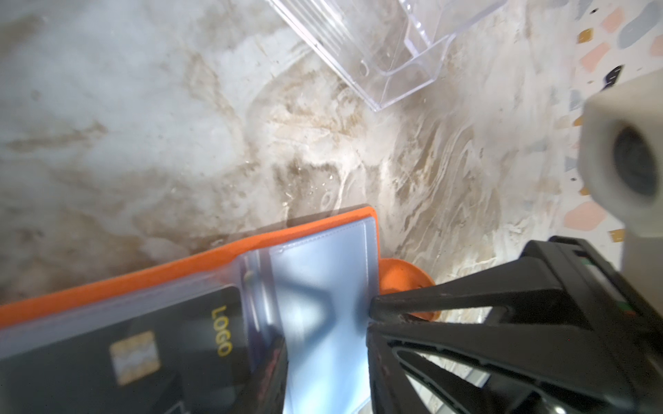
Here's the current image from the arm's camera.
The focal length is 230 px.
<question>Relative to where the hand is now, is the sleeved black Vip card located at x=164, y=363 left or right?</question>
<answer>Left</answer>
